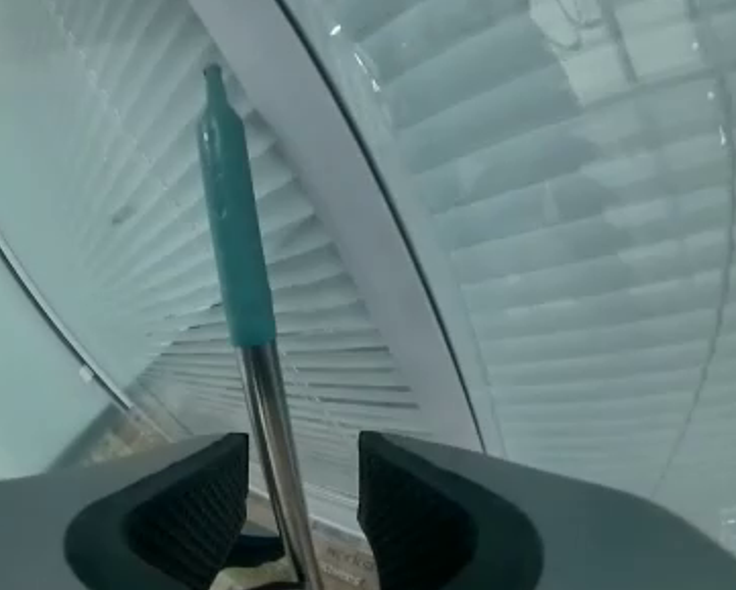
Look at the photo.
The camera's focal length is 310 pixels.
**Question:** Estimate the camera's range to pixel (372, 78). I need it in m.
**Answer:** 0.109 m

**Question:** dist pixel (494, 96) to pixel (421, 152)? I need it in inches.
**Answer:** 1.4 in

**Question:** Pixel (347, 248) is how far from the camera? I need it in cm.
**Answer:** 15.5 cm

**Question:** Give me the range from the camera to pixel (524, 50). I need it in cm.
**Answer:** 8.9 cm

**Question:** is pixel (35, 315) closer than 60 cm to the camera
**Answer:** No

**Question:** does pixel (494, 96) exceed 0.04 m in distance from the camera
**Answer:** Yes

